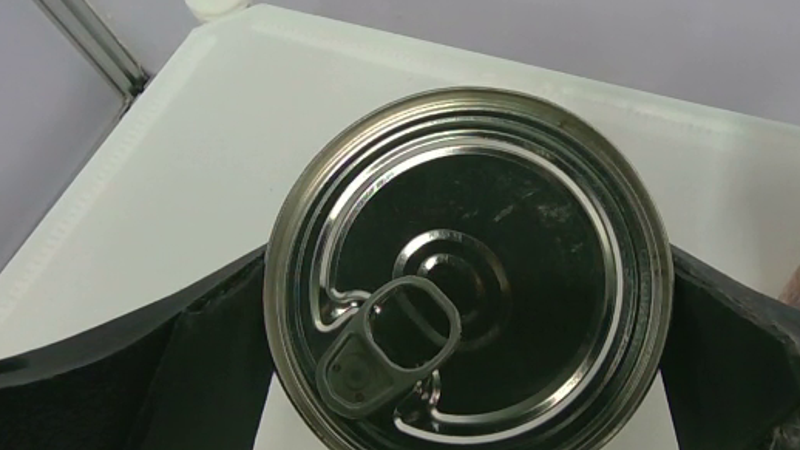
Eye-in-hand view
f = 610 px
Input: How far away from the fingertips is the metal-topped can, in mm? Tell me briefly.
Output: approx 32 mm
